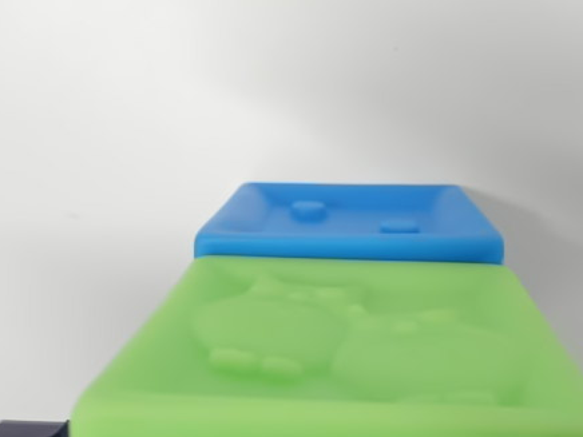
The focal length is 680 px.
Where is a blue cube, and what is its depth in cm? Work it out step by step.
Pixel: (399, 237)
Endpoints: (213, 218), (491, 224)
Size in the image = sqrt((491 - 213)^2 + (224 - 218)^2) = 278 px
True size: about 5.2 cm
Depth = focal length * true size / size in the image = 680 * 5.2 / 278 = 12.7 cm
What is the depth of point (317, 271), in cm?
10.4
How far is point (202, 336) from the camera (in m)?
0.083
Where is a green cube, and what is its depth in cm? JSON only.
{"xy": [313, 420], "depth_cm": 6.8}
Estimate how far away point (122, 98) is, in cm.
16.1
